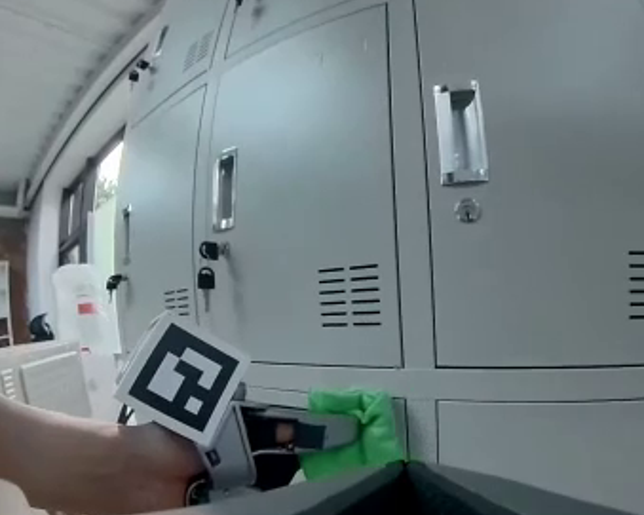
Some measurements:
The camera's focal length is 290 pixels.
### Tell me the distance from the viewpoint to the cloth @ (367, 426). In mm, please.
227 millimetres

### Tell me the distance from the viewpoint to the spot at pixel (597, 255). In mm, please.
168 millimetres

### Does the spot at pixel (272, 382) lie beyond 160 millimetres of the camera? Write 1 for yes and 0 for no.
1

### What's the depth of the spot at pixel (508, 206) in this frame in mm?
215 millimetres

